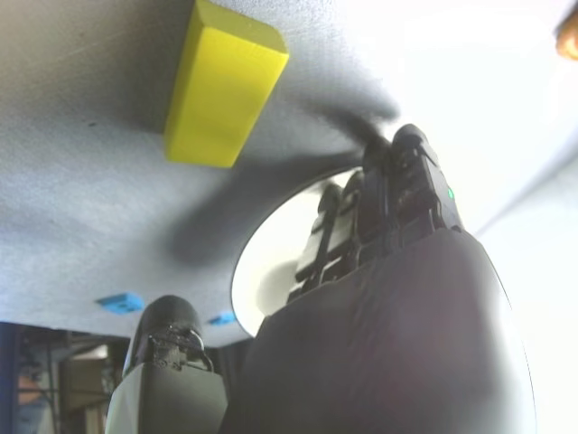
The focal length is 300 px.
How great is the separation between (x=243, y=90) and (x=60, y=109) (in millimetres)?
61

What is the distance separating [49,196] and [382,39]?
16.1cm

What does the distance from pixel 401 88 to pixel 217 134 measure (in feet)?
0.31

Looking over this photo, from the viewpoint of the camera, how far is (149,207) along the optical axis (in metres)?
0.17

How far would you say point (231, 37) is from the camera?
8.0cm

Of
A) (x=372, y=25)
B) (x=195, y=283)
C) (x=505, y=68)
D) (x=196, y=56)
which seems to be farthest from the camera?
(x=195, y=283)

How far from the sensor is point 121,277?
240 millimetres

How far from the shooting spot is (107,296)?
0.878ft

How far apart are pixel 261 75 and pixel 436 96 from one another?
0.11m

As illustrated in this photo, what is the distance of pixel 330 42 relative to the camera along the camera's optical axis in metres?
0.11

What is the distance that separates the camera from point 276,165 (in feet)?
0.55

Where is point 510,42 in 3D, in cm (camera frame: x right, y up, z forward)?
(10.1, 9.4, 14.6)

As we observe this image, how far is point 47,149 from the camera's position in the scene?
0.11 metres

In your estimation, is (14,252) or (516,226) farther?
(516,226)

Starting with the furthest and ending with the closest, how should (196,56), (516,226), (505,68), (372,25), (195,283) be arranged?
(516,226), (195,283), (505,68), (372,25), (196,56)

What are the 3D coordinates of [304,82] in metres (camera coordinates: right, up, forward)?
(-0.002, 0.063, 0.126)

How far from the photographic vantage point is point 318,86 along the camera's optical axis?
130mm

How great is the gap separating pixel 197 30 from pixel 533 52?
0.576ft

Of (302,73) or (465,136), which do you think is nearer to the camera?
(302,73)

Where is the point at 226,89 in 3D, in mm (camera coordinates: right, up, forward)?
(-27, 45, 96)

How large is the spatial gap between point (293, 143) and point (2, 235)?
15.6cm

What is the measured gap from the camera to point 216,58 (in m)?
0.08
